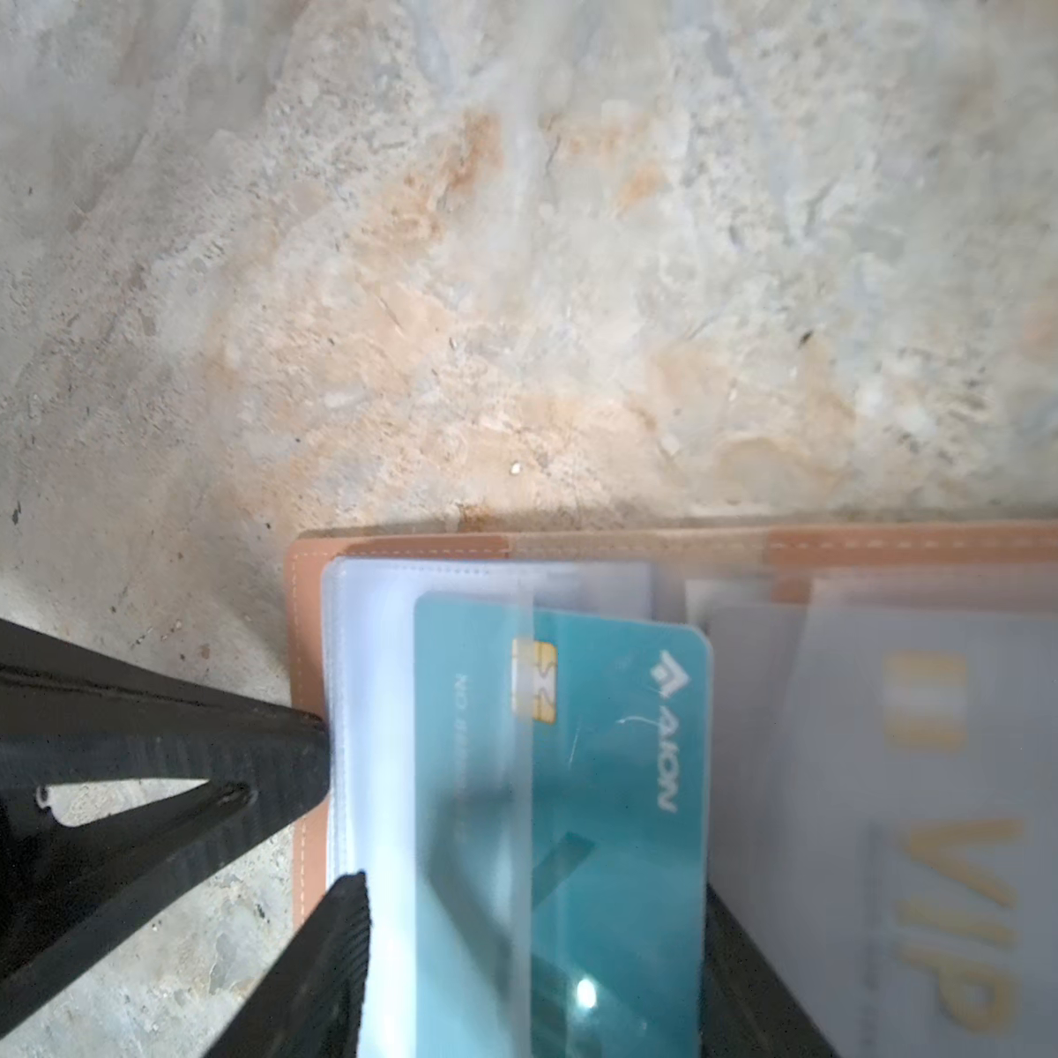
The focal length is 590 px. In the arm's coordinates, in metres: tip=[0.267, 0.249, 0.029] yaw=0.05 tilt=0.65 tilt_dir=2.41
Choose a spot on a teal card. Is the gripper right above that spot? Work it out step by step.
Teal card: at (577, 825)
Spot straight below the gripper: (521, 900)
Offset right in the picture ~ 0.012 m
Offset up in the picture ~ 0.016 m
Picture right, in the arm's axes = (cos(yaw), sin(yaw)) = (cos(0.05), sin(0.05)) = (0.999, 0.050)
Picture up, in the arm's axes = (-sin(yaw), cos(yaw)) = (-0.050, 0.999)
Move = offset right * picture right + offset up * picture up = 0.012 * (0.999, 0.050) + 0.016 * (-0.050, 0.999) = (0.011, 0.017) m
Goal = tip + move = (0.267, 0.249) + (0.011, 0.017) = (0.278, 0.266) m
Distance to move = sqrt(0.011**2 + 0.017**2) = 0.02025 m
Lined up (within 0.02 m)? 0.02025 >= 0.02, so no
